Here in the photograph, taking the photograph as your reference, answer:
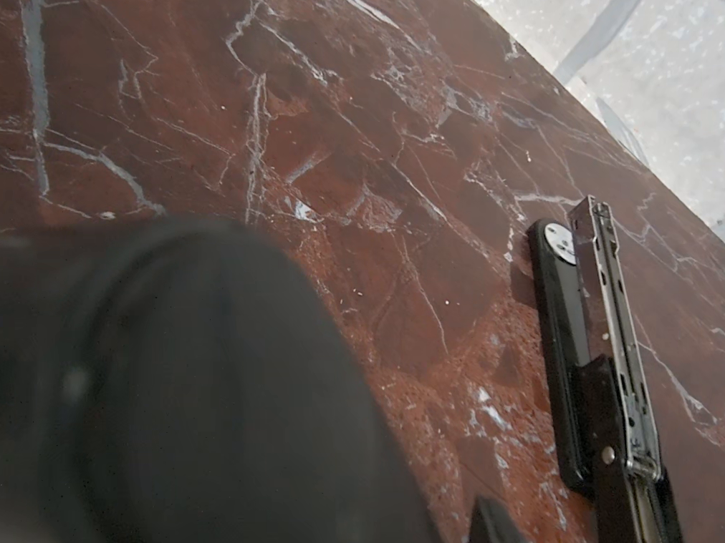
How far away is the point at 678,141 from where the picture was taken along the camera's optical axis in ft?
1.47

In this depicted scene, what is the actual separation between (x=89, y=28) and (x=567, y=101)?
1.278ft

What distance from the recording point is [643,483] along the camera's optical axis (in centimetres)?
18.8

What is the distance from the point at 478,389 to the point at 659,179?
34.2 cm

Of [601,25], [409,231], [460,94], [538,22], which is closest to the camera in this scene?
[409,231]

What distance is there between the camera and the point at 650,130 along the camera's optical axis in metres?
0.46

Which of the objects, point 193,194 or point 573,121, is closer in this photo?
point 193,194

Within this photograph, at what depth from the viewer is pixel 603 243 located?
262 millimetres

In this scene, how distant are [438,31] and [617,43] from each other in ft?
0.62

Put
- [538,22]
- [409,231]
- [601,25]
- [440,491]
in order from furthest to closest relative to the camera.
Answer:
[538,22], [601,25], [409,231], [440,491]

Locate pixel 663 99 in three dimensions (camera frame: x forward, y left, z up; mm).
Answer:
(445, -282, 152)

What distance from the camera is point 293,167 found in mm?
232

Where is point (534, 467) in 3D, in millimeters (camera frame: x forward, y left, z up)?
(202, -70, -74)

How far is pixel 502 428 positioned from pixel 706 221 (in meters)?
0.38

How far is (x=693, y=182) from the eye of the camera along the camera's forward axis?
0.45 m

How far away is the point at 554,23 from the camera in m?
0.48

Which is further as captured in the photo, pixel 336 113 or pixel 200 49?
pixel 336 113

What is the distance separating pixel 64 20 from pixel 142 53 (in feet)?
0.11

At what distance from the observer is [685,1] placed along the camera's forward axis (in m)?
0.41

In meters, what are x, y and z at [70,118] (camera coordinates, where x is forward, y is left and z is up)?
(0.191, 0.117, 0.058)

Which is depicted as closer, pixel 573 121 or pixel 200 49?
pixel 200 49

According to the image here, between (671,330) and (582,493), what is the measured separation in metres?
0.15

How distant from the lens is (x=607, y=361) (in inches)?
8.34
